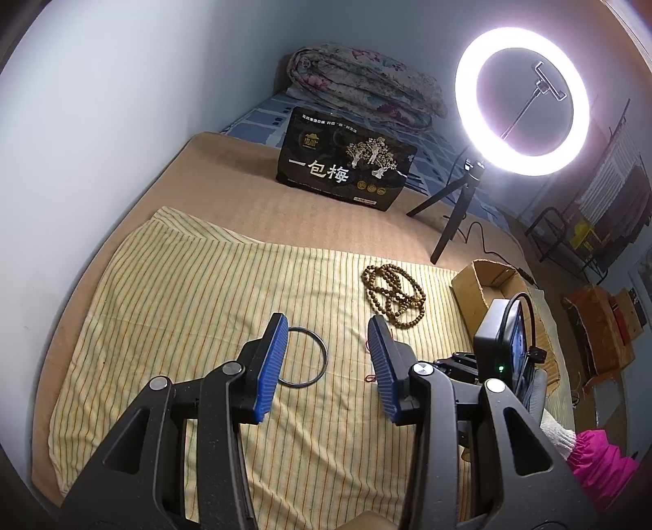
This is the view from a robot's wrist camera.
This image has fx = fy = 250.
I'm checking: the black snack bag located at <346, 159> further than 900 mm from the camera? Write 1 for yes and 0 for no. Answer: 0
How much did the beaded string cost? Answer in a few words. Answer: Can't tell from the photo.
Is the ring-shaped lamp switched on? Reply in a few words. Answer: Yes, it's lit.
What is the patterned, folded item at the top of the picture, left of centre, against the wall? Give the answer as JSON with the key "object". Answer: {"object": "folded blanket"}
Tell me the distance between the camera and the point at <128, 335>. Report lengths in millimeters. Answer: approximately 202 mm
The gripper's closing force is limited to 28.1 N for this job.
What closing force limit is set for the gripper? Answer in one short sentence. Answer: The closing force limit is 28.1 N.
